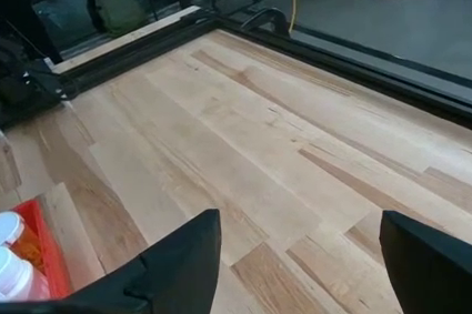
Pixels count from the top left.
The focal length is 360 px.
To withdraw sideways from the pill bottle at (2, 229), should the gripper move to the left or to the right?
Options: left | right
right
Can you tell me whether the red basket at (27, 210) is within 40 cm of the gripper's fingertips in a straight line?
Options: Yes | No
Yes
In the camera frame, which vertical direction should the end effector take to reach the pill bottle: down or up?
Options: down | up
down
